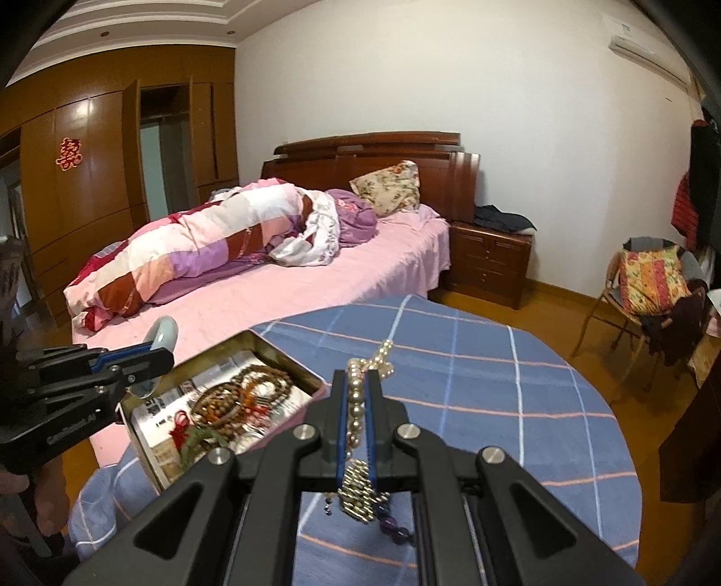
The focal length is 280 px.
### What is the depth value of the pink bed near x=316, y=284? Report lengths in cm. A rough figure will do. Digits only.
91

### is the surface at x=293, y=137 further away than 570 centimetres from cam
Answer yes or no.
No

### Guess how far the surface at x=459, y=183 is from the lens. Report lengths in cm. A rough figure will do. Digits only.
155

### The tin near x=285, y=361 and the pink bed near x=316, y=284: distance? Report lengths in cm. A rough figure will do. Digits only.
62

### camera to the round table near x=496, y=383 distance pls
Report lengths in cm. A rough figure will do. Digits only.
30

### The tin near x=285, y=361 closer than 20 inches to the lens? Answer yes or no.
Yes

